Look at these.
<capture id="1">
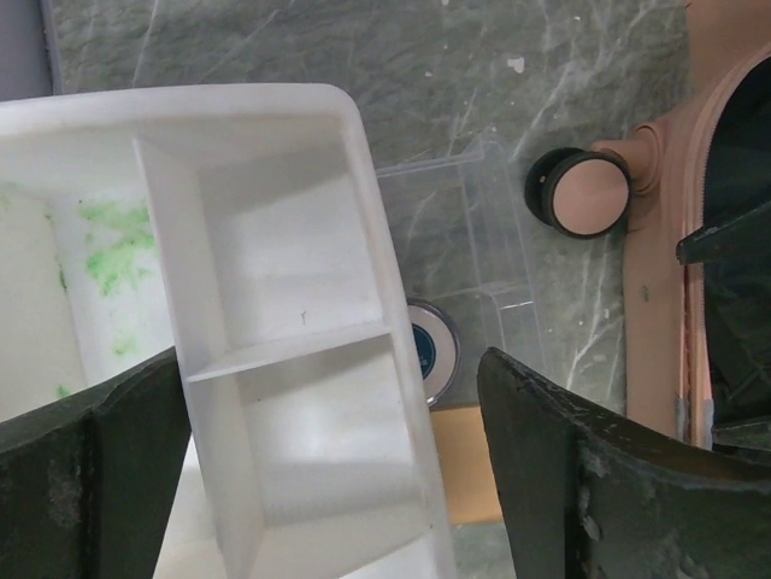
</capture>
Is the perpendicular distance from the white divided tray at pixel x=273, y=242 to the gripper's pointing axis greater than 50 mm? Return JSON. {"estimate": false}
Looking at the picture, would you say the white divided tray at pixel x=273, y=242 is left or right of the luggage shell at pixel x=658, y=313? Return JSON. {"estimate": "left"}
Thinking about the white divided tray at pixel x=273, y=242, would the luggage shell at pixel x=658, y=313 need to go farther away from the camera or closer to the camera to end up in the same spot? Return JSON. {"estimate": "closer"}
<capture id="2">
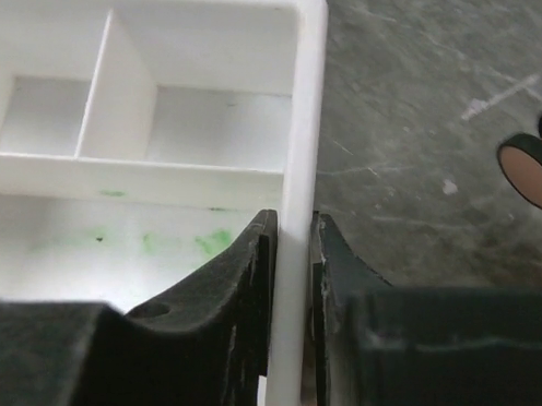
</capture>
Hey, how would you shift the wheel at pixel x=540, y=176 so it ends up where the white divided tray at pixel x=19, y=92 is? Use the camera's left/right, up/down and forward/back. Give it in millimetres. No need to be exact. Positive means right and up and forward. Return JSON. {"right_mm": -264, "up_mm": 39, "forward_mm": -75}
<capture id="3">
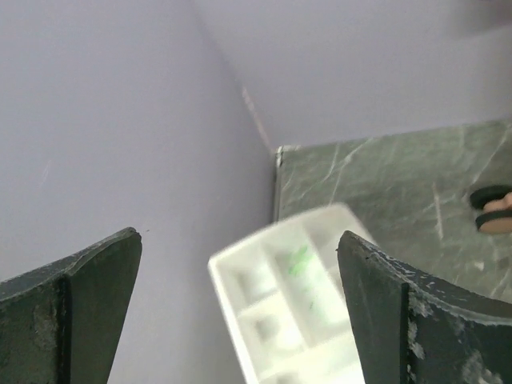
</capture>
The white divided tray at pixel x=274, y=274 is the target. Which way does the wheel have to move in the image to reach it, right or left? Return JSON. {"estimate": "left"}
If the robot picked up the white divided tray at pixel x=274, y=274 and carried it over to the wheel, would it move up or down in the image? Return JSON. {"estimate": "up"}
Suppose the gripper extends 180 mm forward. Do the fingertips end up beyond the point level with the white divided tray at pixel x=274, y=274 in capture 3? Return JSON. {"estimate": true}
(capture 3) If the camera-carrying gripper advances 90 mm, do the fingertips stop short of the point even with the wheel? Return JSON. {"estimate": true}
